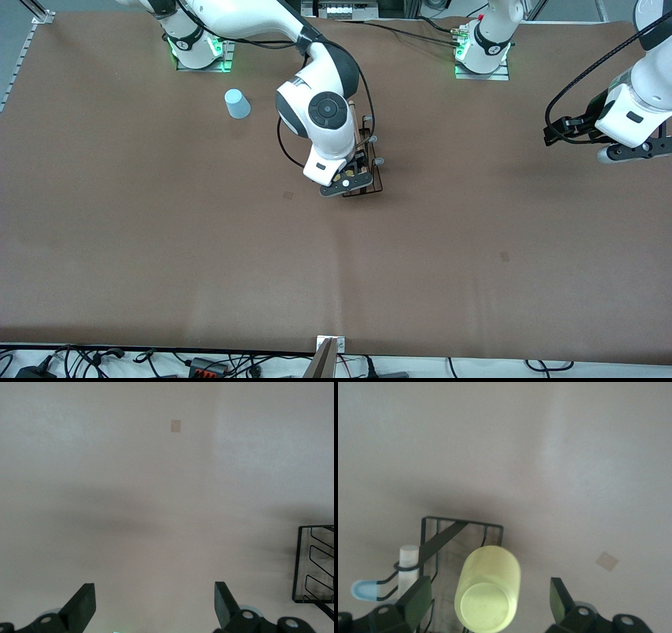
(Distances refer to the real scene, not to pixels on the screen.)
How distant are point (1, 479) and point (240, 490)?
0.651 metres

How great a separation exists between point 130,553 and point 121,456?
268mm

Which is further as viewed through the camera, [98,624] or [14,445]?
[98,624]

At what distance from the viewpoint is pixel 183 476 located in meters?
0.526

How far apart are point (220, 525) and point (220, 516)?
26mm

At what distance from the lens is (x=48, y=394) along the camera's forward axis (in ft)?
1.647

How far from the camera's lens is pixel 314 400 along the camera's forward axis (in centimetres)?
47.1

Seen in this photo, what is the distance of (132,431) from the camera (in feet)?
1.670

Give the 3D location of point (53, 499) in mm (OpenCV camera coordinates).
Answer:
(-320, -29, 558)

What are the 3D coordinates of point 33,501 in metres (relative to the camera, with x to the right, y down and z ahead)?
(-0.379, -0.023, 0.563)

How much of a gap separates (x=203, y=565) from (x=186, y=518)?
145 millimetres

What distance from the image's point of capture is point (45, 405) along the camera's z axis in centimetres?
50.8

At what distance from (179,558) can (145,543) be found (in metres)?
0.105

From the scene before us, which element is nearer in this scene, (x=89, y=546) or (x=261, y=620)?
(x=261, y=620)

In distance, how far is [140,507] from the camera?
54.9cm

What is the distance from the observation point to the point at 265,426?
489mm

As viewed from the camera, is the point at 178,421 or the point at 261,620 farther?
the point at 178,421

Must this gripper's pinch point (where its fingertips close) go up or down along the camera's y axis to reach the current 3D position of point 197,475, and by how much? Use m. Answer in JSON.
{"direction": "up", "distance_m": 0.151}

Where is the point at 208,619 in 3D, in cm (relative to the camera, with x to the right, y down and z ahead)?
(12.1, 33.1, 61.0)

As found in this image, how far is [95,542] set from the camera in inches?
22.75

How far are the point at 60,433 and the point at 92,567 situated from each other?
379mm

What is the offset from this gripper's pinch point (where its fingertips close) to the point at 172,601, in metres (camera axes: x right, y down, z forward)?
(0.023, 0.213, 0.440)

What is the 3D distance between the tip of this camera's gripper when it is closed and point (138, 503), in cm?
39.7

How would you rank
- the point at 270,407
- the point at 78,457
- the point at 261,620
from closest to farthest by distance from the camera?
the point at 261,620 → the point at 270,407 → the point at 78,457

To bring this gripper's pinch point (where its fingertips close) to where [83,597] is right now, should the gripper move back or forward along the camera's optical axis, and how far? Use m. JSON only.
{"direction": "back", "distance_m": 0.034}

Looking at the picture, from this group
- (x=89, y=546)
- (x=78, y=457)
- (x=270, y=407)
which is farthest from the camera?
(x=89, y=546)

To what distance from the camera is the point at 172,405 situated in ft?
1.611
